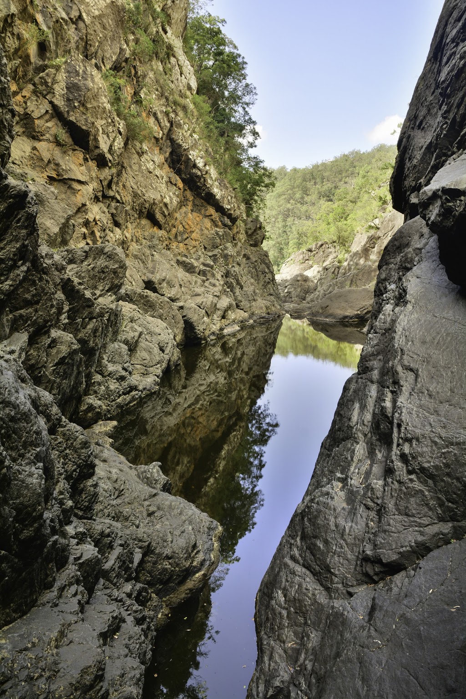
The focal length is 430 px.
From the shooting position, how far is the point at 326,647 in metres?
3.90

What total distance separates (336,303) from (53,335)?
36250 mm

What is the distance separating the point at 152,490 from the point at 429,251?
19.3ft

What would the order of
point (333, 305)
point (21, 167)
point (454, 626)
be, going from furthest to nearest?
point (333, 305) → point (21, 167) → point (454, 626)

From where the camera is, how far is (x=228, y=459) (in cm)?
1023

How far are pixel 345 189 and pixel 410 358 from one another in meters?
78.2

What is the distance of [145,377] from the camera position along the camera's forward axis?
14352mm

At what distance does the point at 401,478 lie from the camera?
4.65 meters

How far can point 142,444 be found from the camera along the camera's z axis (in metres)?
10.4

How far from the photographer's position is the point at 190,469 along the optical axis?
31.2 ft

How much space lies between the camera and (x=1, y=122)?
185 inches

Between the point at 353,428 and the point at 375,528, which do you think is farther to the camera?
the point at 353,428

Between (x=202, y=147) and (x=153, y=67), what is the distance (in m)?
7.32

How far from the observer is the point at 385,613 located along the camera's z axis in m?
3.75

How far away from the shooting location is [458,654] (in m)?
3.08

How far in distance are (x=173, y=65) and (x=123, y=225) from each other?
14313 millimetres

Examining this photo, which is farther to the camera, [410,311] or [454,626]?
[410,311]

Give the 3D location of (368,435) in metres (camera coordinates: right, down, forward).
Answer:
(1.80, 1.14, 5.64)

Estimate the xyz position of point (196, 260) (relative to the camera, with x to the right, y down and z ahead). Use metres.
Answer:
(-2.48, -6.06, 29.14)

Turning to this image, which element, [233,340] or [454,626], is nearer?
[454,626]

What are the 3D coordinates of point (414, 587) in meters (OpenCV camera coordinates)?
(1.61, 2.11, 3.77)

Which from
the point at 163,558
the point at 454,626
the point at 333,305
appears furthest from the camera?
the point at 333,305

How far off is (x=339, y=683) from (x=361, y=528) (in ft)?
4.94
